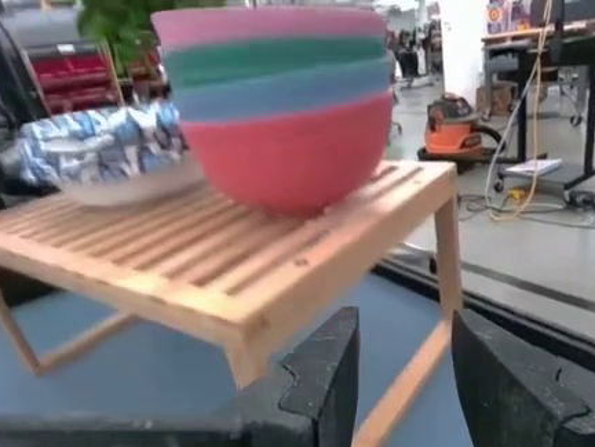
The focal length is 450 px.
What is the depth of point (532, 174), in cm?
324.2
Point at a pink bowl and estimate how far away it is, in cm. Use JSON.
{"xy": [189, 26], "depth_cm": 24.3}
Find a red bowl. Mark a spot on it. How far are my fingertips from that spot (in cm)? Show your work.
Where the fingertips would meet: at (406, 328), depth ≈ 10.9 cm
Red bowl: at (287, 163), depth ≈ 26.8 cm
Ahead = object depth - fingertip depth = 26.8 - 10.9 = 15.9 cm
Right of the fingertips ≈ -5.5 cm
Down from the fingertips ≈ -7.1 cm
Distance = √(ahead² + right² + down²) = √(15.9² + (-5.5)² + (-7.1)²) = 18.3 cm
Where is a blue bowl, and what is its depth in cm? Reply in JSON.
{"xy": [318, 88], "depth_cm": 25.2}
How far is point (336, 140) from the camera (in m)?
0.27
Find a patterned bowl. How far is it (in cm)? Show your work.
Location: (106, 152)
Opposite edges: (102, 109), (116, 205)
Apparent span = √((116 - 102)² + (205 - 109)²) = 97 px
Actual span ≈ 7.9 cm
Distance = focal length × actual span / apparent span = 450 × 7.9 / 97 = 36.6 cm
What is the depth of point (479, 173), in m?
4.03
